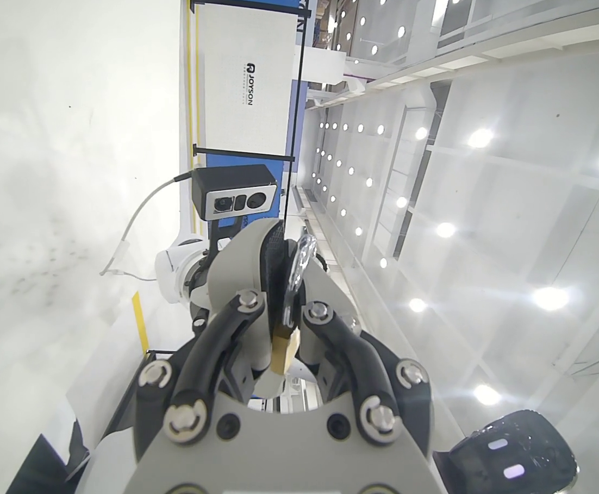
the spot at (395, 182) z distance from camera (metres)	5.25
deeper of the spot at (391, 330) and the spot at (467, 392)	spot at (391, 330)
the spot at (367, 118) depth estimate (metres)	6.06
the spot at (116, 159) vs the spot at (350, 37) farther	spot at (350, 37)
